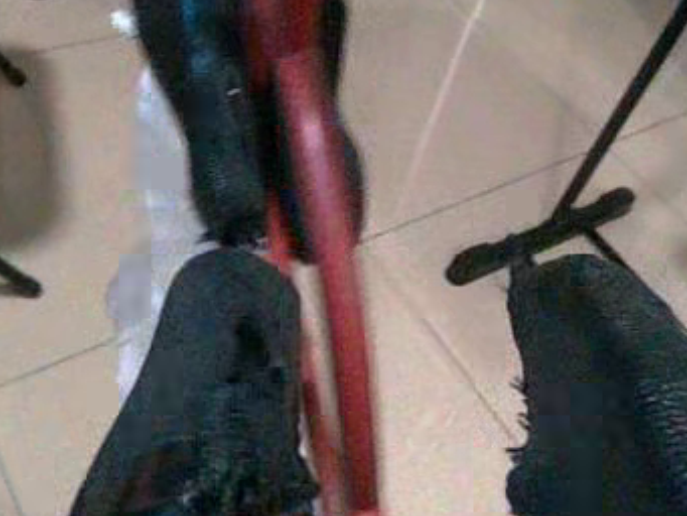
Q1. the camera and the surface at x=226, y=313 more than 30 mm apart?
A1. yes

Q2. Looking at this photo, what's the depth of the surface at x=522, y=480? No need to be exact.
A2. 90 mm

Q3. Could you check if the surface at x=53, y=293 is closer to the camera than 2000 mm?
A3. yes

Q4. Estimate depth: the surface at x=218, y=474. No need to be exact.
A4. 65 mm

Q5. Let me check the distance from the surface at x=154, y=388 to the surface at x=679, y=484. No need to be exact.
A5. 44 mm

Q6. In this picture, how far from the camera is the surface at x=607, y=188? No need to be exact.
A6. 1259 mm

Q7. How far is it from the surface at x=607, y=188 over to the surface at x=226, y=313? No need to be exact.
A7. 1258 mm

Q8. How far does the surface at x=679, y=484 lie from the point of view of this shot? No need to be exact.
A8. 62 mm

